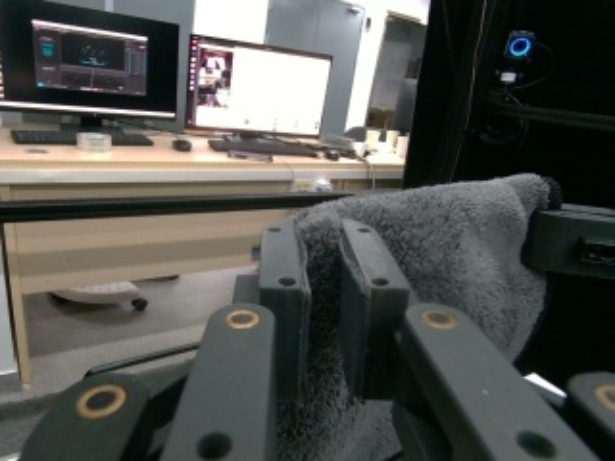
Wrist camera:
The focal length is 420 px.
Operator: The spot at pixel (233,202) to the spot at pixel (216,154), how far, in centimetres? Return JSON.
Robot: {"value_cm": 46}
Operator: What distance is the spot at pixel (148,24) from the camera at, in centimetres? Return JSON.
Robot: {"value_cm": 147}
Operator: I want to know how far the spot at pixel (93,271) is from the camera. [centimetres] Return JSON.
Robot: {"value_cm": 129}
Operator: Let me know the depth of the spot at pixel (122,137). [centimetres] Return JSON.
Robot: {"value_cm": 143}
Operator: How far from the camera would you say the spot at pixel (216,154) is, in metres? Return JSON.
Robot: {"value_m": 1.51}
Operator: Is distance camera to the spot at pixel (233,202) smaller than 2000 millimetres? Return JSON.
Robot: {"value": true}
